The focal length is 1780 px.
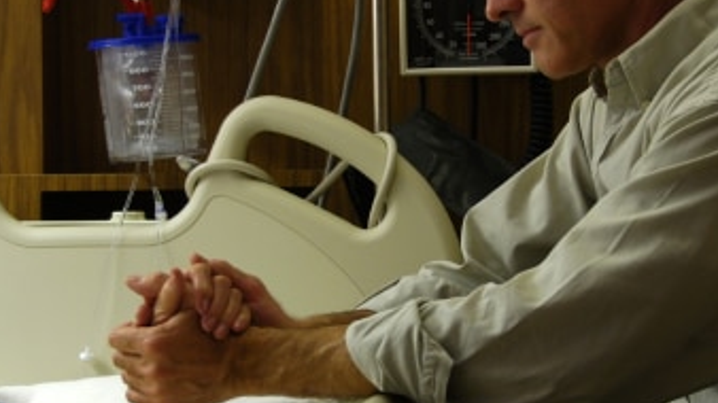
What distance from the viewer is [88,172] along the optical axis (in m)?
3.44

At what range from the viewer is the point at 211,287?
1882mm

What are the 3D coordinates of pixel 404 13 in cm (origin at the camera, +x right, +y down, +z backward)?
(8, -31, -293)

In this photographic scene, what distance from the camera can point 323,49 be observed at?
3.12 m

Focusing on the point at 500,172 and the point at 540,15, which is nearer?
the point at 540,15

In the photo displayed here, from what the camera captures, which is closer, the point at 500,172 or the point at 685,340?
the point at 685,340

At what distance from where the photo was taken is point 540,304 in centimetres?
166

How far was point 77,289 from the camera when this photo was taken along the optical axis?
8.80 ft

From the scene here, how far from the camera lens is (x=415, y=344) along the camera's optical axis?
5.58ft

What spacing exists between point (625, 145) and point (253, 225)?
2.71 ft

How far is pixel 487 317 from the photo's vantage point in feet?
5.52

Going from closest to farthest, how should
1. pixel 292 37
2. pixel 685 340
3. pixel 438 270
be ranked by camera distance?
pixel 685 340 → pixel 438 270 → pixel 292 37

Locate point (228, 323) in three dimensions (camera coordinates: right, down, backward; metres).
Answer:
(-0.14, 0.13, -1.85)

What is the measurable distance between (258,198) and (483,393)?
3.37 feet

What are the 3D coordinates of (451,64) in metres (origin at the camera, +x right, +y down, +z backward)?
(0.15, -0.22, -2.91)

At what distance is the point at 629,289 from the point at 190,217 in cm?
114

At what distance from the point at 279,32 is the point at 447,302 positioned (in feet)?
5.43

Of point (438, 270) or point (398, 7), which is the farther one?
point (398, 7)

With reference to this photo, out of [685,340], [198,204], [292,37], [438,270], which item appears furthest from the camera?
[292,37]

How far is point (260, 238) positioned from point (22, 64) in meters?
0.91

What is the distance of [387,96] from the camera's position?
300 cm

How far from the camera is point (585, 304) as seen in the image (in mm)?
1656
